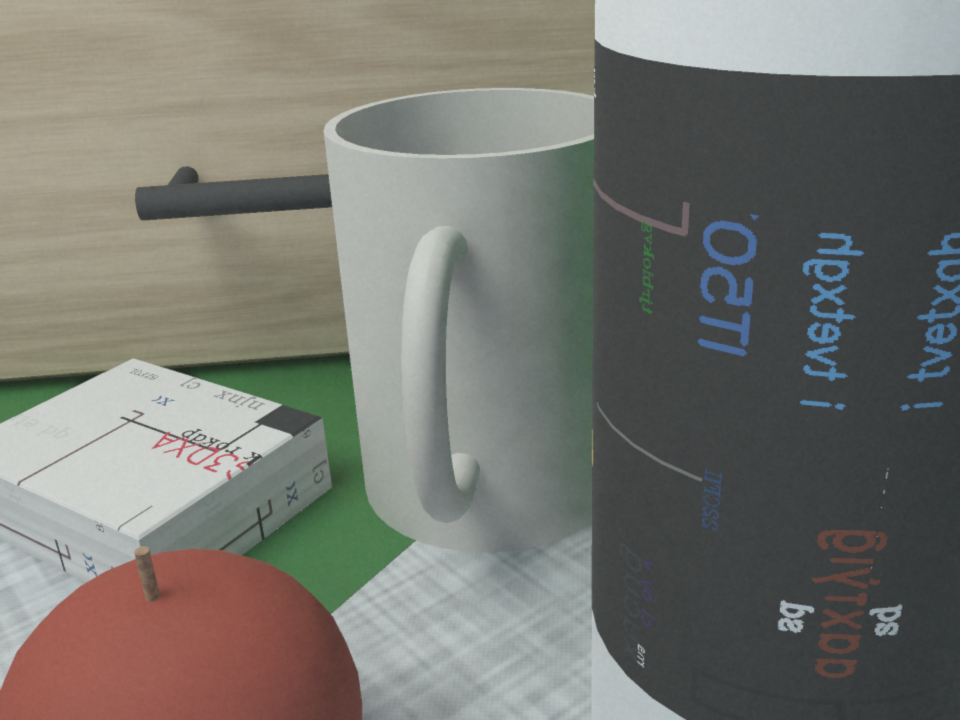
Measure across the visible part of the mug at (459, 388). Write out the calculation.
Real size: about 13.8 cm
Edge pixels: (459, 90), (459, 550)
Size in the image = 550 - 90 = 460 px
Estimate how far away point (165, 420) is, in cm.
30.1
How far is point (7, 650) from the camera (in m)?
0.252
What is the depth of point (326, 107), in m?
0.344
